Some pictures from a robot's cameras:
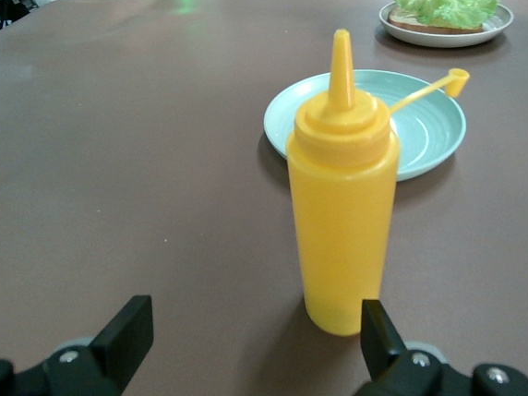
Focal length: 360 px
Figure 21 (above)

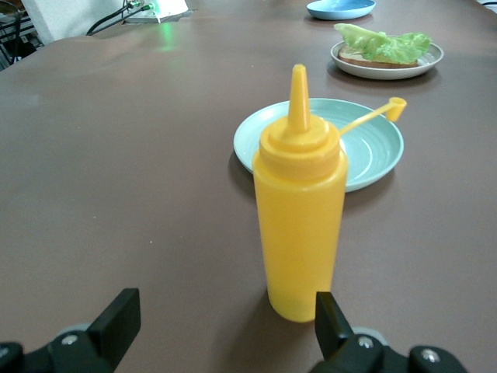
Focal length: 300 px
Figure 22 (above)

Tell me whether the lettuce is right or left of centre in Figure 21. Right
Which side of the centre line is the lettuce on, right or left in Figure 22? Right
